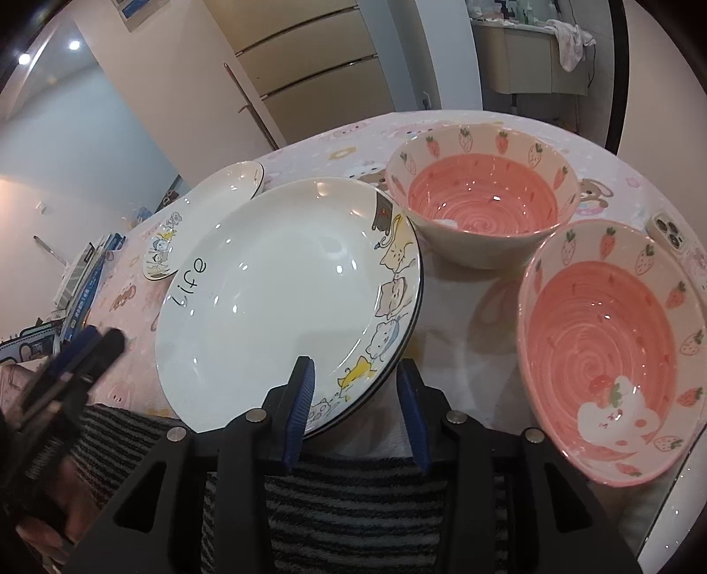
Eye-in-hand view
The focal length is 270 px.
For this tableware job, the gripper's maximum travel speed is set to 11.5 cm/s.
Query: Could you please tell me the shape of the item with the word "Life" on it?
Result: Round
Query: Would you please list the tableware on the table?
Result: Two plates and two bowls
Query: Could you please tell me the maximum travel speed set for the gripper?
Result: The gripper's maximum travel speed is set to 11.5 cm/s.
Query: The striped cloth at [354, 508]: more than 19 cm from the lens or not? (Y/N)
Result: N
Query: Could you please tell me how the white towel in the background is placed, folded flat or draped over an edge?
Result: Draped over an edge
